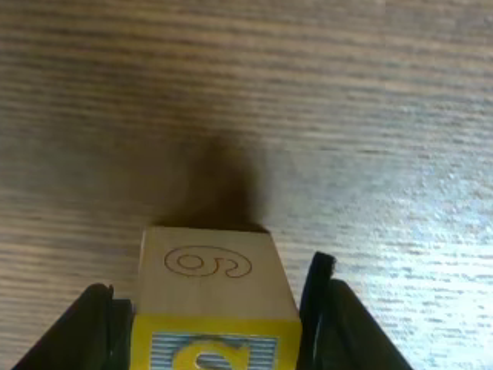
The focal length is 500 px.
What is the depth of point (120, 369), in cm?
8.6
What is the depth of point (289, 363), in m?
0.083
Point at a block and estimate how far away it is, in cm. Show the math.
Pixel: (217, 324)
Endpoints: (136, 316), (300, 327)
Apparent size = sqrt((300 - 136)**2 + (327 - 316)**2) = 164 px
Real size ~ 2.7 cm
Distance from the camera = focal length * real size / apparent size = 500 * 2.7 / 164 = 8.2 cm
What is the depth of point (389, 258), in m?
0.118
